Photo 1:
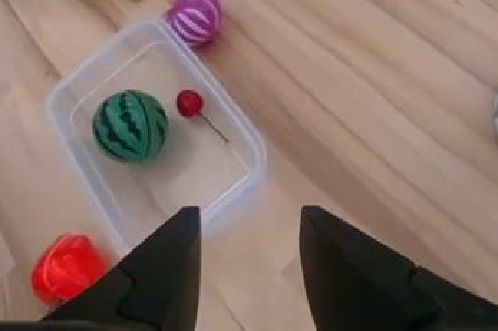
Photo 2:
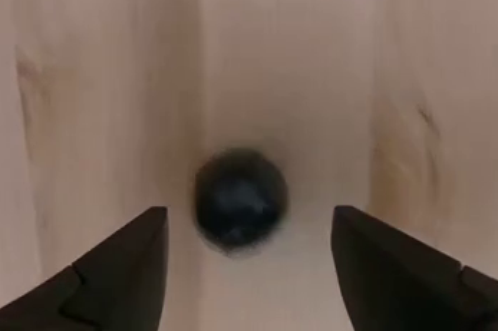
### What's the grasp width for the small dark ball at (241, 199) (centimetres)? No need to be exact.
approximately 2 centimeters

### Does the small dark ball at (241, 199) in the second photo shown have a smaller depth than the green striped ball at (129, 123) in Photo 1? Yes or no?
yes

